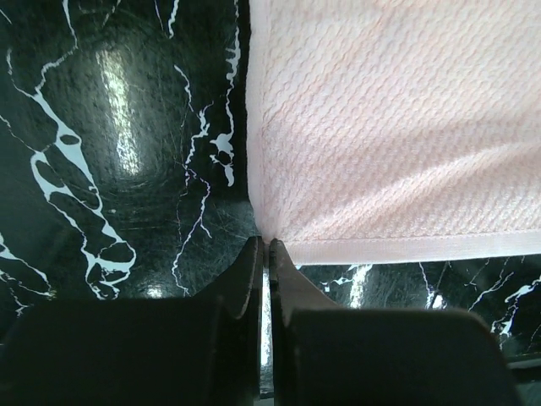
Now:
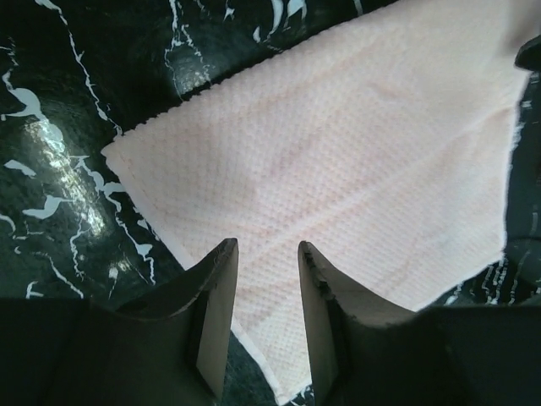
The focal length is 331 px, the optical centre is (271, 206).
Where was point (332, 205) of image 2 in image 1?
[450, 29]
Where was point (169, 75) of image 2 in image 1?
out of view
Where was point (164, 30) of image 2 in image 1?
out of view
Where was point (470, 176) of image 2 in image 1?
out of view
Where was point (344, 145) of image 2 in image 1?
out of view
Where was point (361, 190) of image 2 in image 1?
[497, 26]
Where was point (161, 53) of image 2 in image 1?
out of view
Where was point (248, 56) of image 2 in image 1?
out of view
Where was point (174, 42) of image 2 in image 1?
out of view
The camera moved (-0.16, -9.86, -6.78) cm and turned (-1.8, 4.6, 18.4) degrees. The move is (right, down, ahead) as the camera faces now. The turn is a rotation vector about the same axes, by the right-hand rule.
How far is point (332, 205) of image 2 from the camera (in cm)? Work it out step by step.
Same point in image 1: (450, 29)
Lens distortion: small
Corrected for the turn = (450, 29) rotated by (1.8, -4.6, -18.4) degrees = (356, -22)
Shift in y = -22 - 205 = -227 px
Pixels from centre = -22 - 206 = -228 px
Depth = (focal length * move down - pixels from centre * move ahead) / shift = (331 * (-9.86) - (-228) * (-6.78)) / (-227) = (-3263.66 - 1545.84) / (-227) = -4809.5 / (-227) = 21.2 cm
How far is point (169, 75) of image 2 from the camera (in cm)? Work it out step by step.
Same point in image 1: out of view, so can't triangulate
Depth by eye: about 15.0 cm
